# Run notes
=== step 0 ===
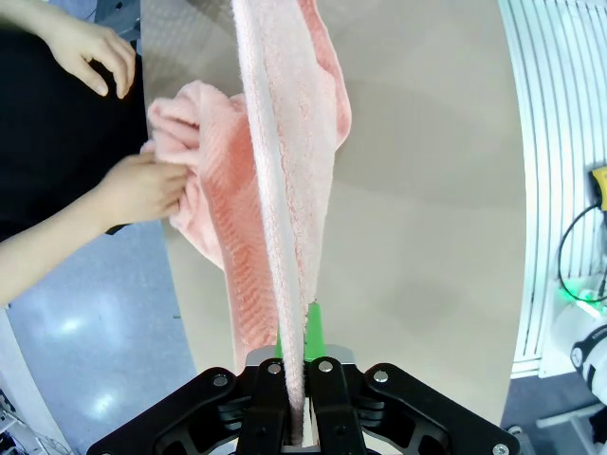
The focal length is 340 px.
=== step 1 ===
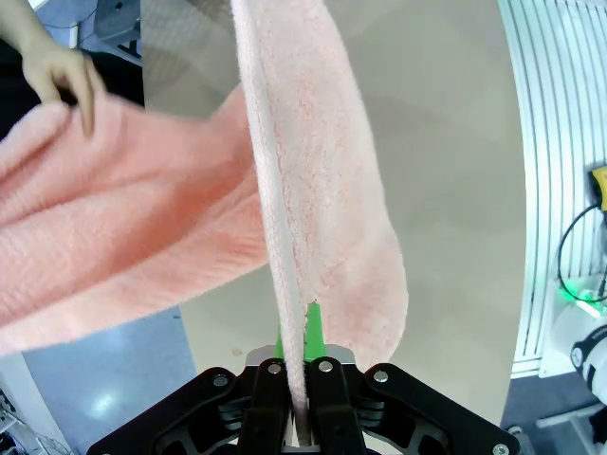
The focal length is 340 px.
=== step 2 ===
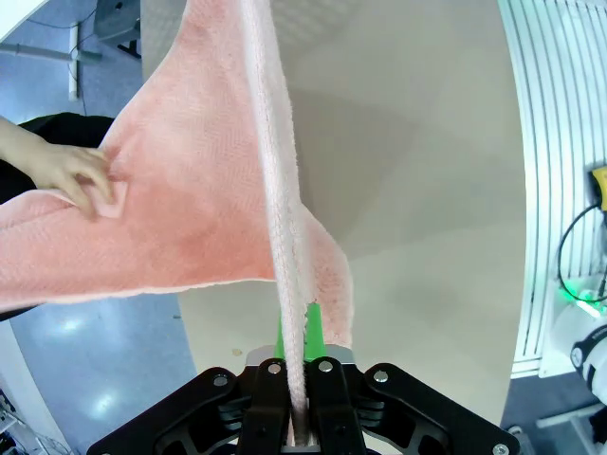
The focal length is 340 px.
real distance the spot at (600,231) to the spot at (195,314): 0.844m
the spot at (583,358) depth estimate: 0.457m
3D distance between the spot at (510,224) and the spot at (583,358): 0.326m
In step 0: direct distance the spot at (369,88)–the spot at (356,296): 0.312m
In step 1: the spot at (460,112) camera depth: 0.434m
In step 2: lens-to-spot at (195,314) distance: 0.600m
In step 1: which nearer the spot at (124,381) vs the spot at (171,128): the spot at (171,128)
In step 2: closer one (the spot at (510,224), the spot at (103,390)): the spot at (510,224)
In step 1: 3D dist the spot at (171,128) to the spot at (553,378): 2.007m
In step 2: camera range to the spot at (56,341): 2.028m
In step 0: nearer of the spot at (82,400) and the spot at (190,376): the spot at (190,376)
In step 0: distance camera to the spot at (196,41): 0.490m
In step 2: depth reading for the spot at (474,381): 0.515m
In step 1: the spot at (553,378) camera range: 1.367m
